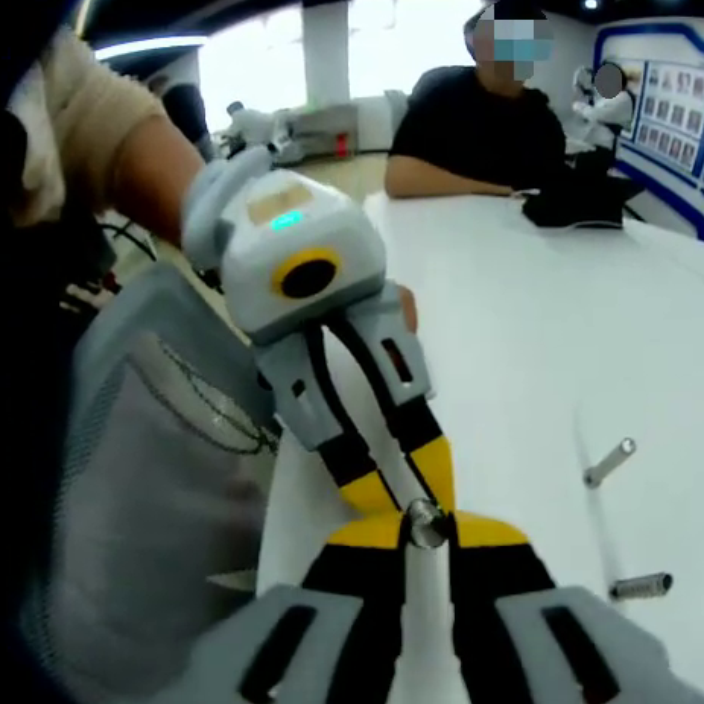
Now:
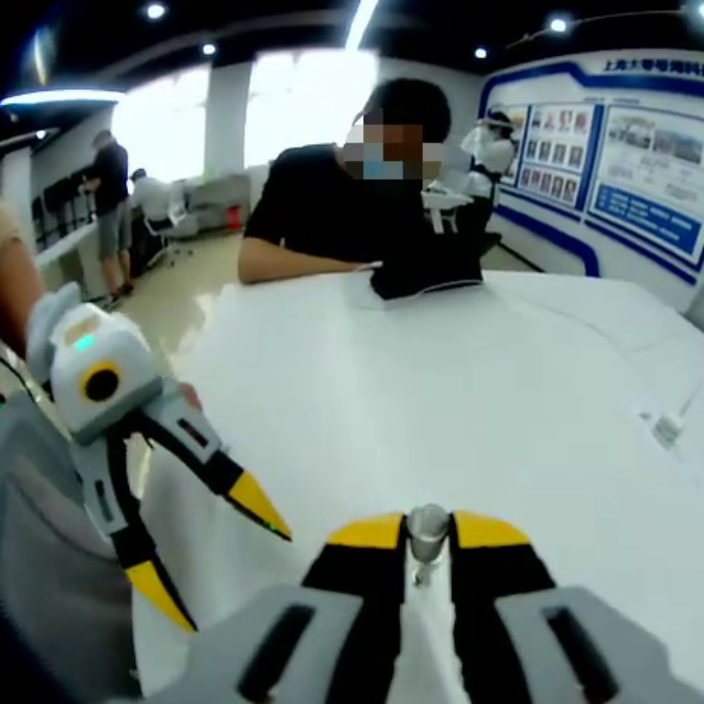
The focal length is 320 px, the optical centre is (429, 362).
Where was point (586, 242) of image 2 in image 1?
[701, 211]
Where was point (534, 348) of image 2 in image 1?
[673, 298]
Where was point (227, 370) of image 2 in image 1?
[390, 270]
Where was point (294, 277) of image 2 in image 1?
[444, 196]
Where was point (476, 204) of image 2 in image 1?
[598, 153]
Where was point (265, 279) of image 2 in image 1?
[413, 195]
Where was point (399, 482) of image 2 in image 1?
[573, 390]
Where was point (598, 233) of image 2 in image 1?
out of view
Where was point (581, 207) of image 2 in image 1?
[698, 174]
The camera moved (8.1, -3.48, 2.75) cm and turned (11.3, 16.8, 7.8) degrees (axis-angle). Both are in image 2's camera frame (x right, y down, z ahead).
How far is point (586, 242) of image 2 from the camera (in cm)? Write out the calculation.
Same point in image 1: (701, 211)
Lens distortion: too large to triangulate
Depth by eye: about 243.4 cm
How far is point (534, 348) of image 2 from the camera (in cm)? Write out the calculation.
Same point in image 1: (673, 298)
Lens distortion: too large to triangulate
Depth by eye: about 46.5 cm
